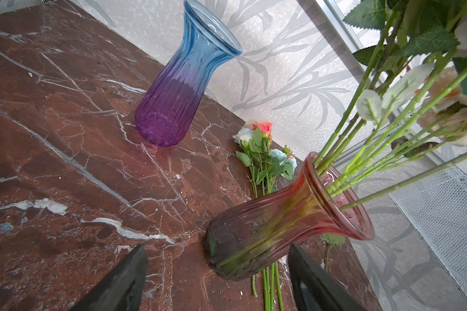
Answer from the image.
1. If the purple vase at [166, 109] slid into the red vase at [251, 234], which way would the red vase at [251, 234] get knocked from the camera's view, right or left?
right
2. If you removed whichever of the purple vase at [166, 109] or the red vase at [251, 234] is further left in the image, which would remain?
the red vase
